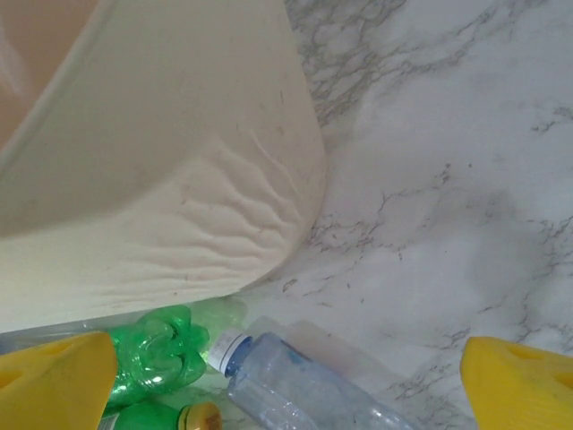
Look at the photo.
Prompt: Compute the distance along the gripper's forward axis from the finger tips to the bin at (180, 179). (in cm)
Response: 3.2 centimeters.

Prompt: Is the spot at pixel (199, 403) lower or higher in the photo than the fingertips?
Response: Lower.

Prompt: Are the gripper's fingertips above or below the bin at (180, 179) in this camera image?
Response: Below.

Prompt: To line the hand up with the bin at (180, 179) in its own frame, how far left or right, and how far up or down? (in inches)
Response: 1.3 inches to the left, 1.5 inches up.

